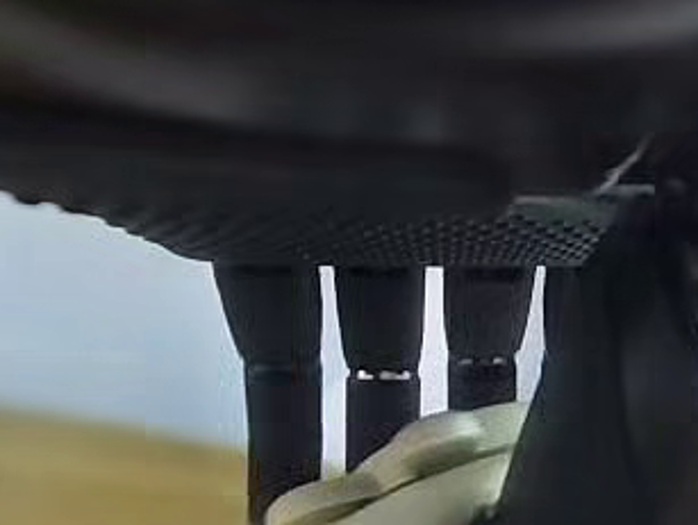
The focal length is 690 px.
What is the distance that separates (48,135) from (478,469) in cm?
6.5

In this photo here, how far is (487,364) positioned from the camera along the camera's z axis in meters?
0.144

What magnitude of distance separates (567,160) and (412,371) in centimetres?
11.3

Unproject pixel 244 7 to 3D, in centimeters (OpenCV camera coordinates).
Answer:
(-0.7, -1.9, 5.7)

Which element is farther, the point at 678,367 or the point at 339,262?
the point at 339,262

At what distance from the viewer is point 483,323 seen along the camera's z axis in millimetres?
148

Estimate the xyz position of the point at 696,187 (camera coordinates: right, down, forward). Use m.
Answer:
(0.030, -0.007, 0.057)

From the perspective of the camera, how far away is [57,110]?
65 millimetres

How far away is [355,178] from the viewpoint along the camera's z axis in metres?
0.065

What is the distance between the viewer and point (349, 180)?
0.214 ft

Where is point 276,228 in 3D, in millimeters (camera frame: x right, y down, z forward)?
(-8, -4, 81)

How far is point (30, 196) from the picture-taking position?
0.074 metres

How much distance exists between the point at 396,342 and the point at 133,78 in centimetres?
10.8

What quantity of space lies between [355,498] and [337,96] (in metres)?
0.086

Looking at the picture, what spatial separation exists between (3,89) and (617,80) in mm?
50

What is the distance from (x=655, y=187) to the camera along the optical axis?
0.196 feet

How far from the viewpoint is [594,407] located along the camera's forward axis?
57 mm

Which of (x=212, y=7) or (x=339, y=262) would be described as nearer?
(x=212, y=7)

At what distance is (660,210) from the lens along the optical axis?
61mm
